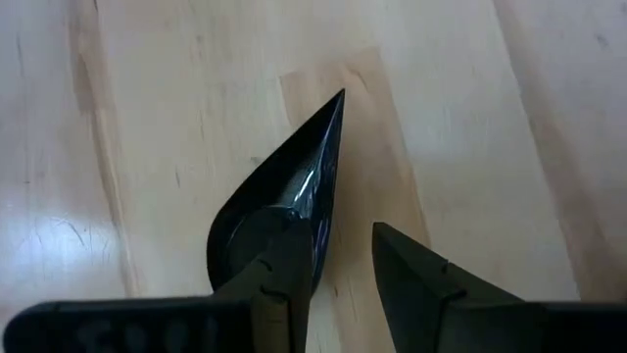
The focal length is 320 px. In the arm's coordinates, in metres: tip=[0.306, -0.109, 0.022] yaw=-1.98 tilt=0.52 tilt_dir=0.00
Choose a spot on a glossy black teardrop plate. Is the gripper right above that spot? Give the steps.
Glossy black teardrop plate: pixel (284, 195)
Going straight down, the gripper lands at: (354, 231)
Gap right in the picture ≈ -0.023 m
Gap up in the picture ≈ 0.014 m
Picture right, in the arm's axes = (cos(yaw), sin(yaw)) = (cos(-1.98), sin(-1.98)) = (-0.398, -0.917)
Picture up, in the arm's axes = (-sin(yaw), cos(yaw)) = (0.917, -0.398)
Move = gap right · picture right + gap up · picture up = -0.023 · (-0.398, -0.917) + 0.014 · (0.917, -0.398) = (0.022, 0.016) m
Target = tip + move = (0.306, -0.109) + (0.022, 0.016) = (0.328, -0.093) m
Distance to move = √(0.022² + 0.016²) = 0.027 m
Lined up (within 0.02 m)? 0.027 ≥ 0.02, so no
